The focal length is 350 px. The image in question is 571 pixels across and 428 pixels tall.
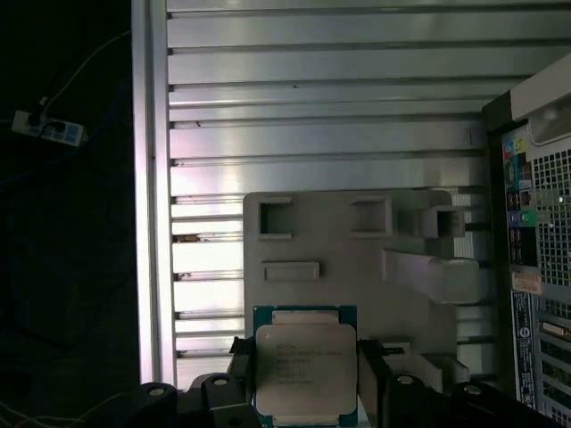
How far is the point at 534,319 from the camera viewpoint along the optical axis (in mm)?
345

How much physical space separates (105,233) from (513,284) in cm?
116.5

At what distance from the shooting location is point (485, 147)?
36.3 cm

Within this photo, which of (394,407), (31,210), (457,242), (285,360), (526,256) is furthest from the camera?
(31,210)

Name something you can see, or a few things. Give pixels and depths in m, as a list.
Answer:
- cpu (305, 369): 0.142 m
- grey plastic fixture plate (357, 259): 0.362 m

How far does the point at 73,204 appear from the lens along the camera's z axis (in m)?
1.169

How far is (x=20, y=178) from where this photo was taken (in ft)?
3.833

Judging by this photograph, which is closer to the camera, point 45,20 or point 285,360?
point 285,360

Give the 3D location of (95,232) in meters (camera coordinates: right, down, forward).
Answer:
(-0.635, 0.047, 1.168)

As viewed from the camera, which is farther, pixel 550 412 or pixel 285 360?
pixel 550 412

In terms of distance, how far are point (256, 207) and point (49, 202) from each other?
44.73 inches

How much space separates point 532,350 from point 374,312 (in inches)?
6.33

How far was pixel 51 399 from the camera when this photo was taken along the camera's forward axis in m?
1.156

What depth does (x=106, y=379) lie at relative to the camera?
1.158 meters

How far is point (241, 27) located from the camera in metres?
0.375

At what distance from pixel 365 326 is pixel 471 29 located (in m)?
0.339

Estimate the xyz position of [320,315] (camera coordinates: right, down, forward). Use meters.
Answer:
(0.015, 0.041, 0.150)

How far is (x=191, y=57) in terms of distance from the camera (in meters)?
0.372
